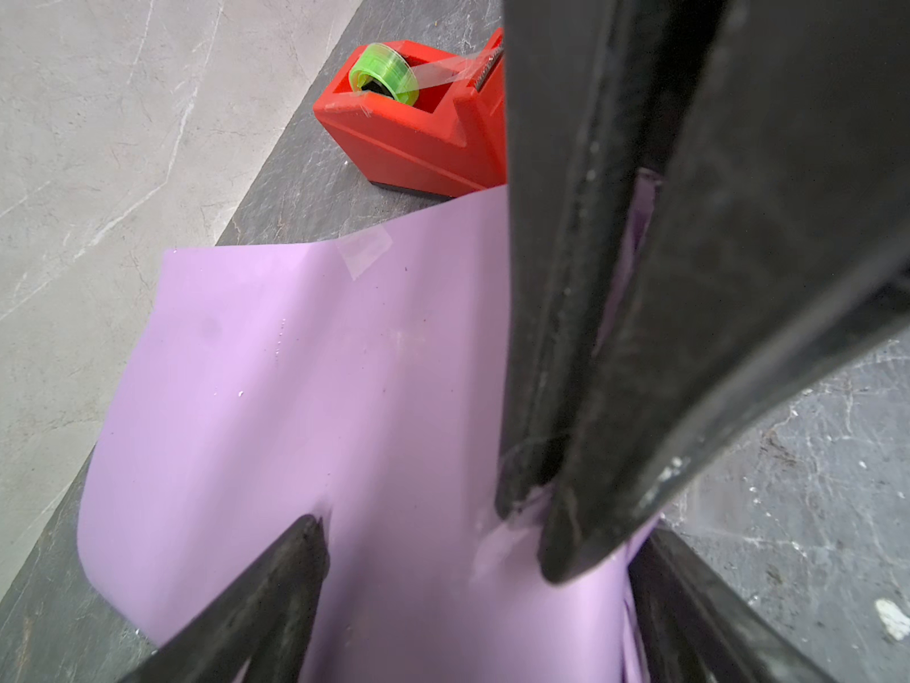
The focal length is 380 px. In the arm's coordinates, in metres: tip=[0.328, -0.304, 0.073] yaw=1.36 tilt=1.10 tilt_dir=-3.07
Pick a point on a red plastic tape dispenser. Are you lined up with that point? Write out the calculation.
Red plastic tape dispenser: at (405, 149)
Spot straight below the gripper: (473, 545)
Gap right in the image ≈ -0.054 m
Gap up in the image ≈ 0.202 m
Image right, in the arm's axes = (cos(yaw), sin(yaw)) = (cos(1.36), sin(1.36)) = (0.209, 0.978)
Image up, in the arm's axes = (-sin(yaw), cos(yaw)) = (-0.978, 0.209)
Move = gap right · image right + gap up · image up = -0.054 · (0.209, 0.978) + 0.202 · (-0.978, 0.209) = (-0.209, -0.011) m
Target = tip + move = (0.328, -0.304) + (-0.209, -0.011) = (0.119, -0.315) m
Distance to move = √((-0.209)² + (-0.011)²) = 0.209 m
Lined up (within 0.02 m)? 0.209 ≥ 0.02, so no
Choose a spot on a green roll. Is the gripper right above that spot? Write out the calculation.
Green roll: at (385, 75)
Spot straight below the gripper: (473, 545)
Gap right in the image ≈ -0.048 m
Gap up in the image ≈ 0.223 m
Image right, in the arm's axes = (cos(yaw), sin(yaw)) = (cos(1.36), sin(1.36)) = (0.209, 0.978)
Image up, in the arm's axes = (-sin(yaw), cos(yaw)) = (-0.978, 0.209)
Move = gap right · image right + gap up · image up = -0.048 · (0.209, 0.978) + 0.223 · (-0.978, 0.209) = (-0.228, 0.000) m
Target = tip + move = (0.328, -0.304) + (-0.228, 0.000) = (0.100, -0.304) m
Distance to move = √((-0.228)² + 0.000²) = 0.228 m
Lined up (within 0.02 m)? 0.228 ≥ 0.02, so no
